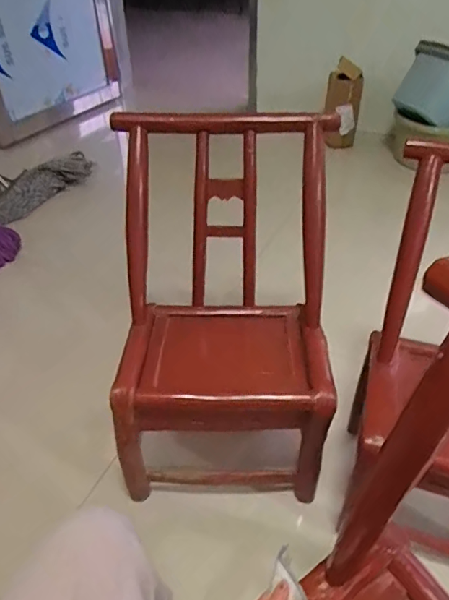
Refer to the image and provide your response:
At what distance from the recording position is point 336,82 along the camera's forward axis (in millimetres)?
2114

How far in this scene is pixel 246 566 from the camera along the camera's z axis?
0.854m

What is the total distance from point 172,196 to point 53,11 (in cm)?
176.0

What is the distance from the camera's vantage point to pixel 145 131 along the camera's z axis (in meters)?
0.849

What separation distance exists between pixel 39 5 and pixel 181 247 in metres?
1.783

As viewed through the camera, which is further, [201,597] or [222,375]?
[222,375]

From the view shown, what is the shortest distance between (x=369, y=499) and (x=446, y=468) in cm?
35.8

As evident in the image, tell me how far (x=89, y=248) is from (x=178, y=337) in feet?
3.101

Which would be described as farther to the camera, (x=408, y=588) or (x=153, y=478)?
(x=153, y=478)

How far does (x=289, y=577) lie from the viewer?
1.702 feet

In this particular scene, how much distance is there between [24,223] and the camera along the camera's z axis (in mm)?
1734

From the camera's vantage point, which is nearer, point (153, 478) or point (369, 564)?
point (369, 564)

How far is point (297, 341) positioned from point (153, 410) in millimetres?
319

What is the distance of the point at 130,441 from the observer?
2.738 feet

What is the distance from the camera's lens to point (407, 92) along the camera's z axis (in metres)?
1.850

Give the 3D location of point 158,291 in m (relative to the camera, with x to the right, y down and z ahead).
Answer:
(-0.208, -0.026, 1.483)

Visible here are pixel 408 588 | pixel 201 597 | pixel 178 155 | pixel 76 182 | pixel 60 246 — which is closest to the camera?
pixel 408 588

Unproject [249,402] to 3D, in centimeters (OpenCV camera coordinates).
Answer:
(4.1, 16.8, 77.6)

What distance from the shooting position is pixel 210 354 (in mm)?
966

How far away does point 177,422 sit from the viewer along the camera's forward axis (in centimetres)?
82.3

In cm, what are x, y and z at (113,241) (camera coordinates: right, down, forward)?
(-42.4, -22.2, 180.2)

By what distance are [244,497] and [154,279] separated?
29.18 inches

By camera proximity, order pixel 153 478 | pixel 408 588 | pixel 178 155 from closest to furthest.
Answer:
pixel 408 588 < pixel 153 478 < pixel 178 155
